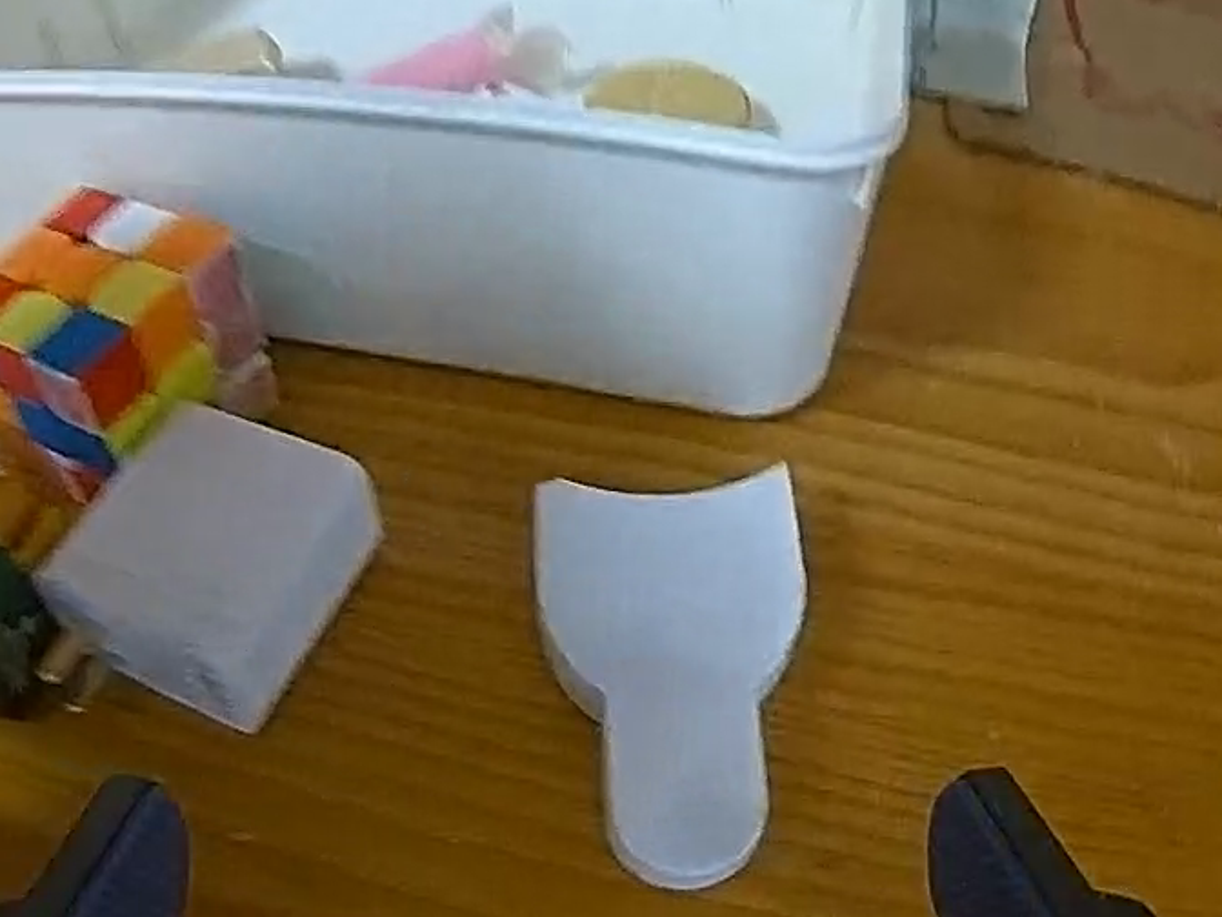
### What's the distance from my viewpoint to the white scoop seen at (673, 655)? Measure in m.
0.211

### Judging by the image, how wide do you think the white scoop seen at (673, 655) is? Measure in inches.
1.7

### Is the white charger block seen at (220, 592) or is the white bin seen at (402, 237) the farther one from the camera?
white bin

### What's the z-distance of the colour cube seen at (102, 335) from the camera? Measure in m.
0.225

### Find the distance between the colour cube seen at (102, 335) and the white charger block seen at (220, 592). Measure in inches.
2.5

